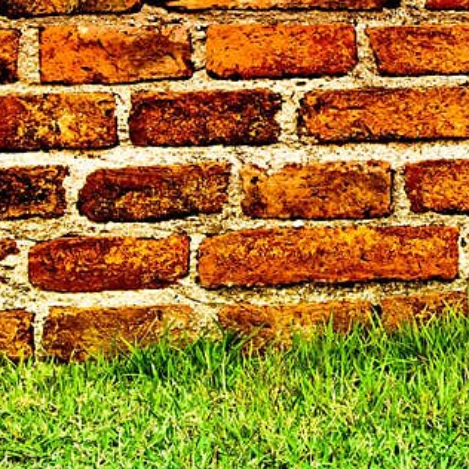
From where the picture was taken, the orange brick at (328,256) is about 107.9 cm away.
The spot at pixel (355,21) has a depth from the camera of 107.3 cm.
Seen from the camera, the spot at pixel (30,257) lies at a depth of 106.2 cm.
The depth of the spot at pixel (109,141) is 106.2 cm.
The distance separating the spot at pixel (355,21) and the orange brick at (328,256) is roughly 19.6 cm.
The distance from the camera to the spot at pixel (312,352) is 105.0 cm.
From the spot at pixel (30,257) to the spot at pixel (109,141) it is 11.5 cm.
